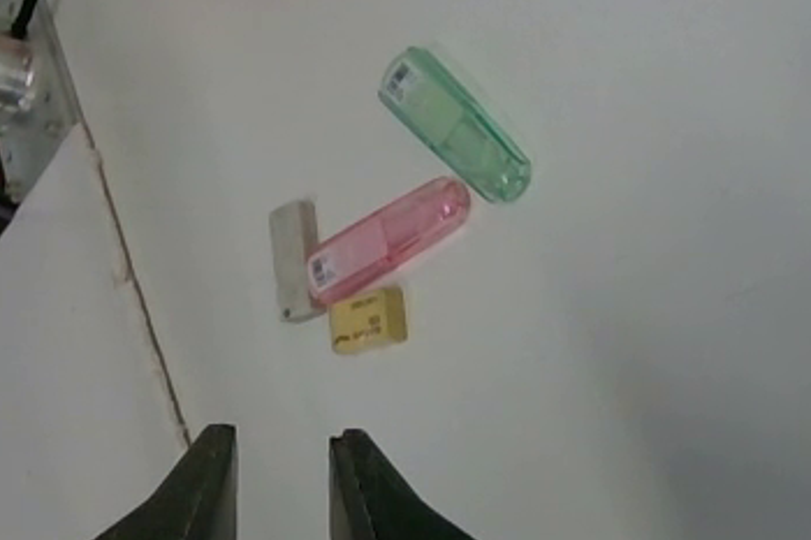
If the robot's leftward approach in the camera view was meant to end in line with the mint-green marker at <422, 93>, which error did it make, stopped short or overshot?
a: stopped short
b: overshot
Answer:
b
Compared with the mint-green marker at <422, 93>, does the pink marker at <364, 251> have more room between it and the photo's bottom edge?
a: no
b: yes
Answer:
a
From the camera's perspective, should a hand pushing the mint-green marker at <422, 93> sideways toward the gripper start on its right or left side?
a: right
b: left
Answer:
a
